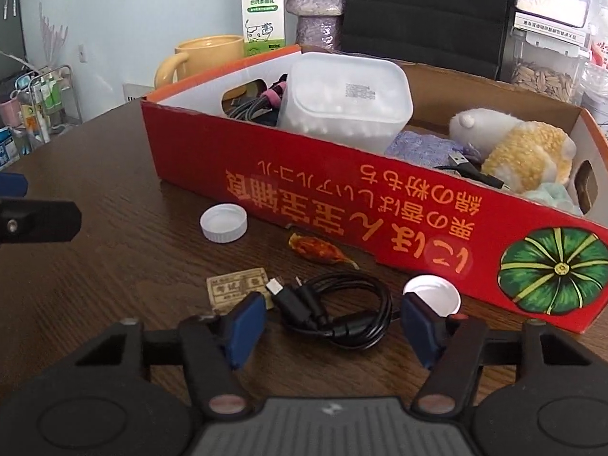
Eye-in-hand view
Counting objects from the left edge of the photo, would the amber-wrapped sweet located at column 318, row 248 be counted before the white screw cap located at column 224, row 222? -> no
If the white screw cap located at column 224, row 222 tows the amber-wrapped sweet located at column 318, row 248 behind it, which way is the pair heading in the image, left or right? -> left
